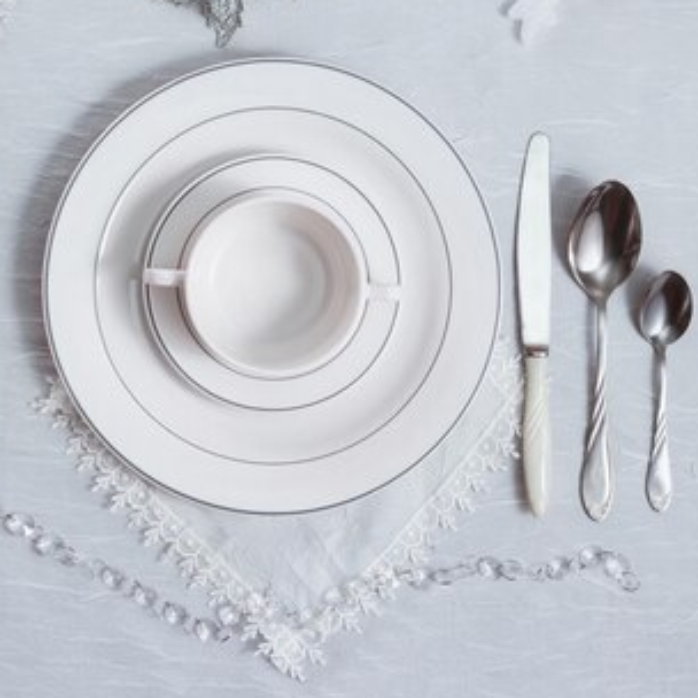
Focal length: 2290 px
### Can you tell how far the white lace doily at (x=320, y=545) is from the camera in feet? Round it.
4 ft

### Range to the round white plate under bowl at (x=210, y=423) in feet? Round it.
4 ft

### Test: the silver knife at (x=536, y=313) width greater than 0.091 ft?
no

